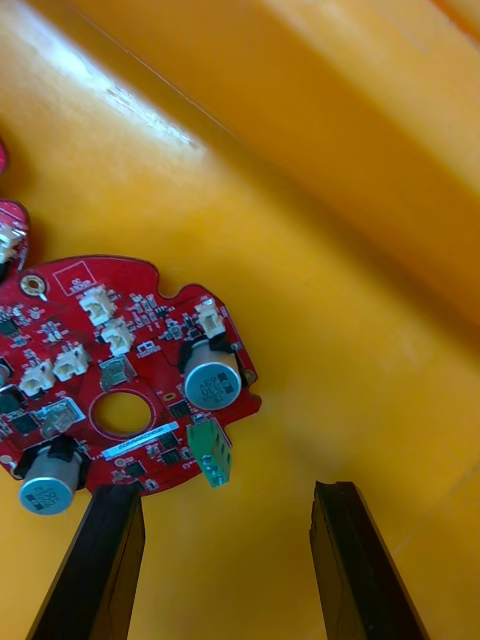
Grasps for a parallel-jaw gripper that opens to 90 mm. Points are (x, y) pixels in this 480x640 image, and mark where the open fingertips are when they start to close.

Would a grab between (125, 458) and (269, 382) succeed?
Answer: No

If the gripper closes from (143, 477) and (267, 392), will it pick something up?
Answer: Yes

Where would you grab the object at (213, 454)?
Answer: [[171, 462], [252, 423]]

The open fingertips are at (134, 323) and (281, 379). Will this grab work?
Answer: Yes

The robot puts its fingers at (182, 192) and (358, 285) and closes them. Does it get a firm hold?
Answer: No

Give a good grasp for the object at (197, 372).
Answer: [[121, 318], [288, 387]]

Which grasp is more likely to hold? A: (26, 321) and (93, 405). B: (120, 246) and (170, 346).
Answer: A

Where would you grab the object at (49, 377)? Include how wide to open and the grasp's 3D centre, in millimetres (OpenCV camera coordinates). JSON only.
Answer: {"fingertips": [[28, 329], [84, 403]], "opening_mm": 29, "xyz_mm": [-51, 17, 117]}

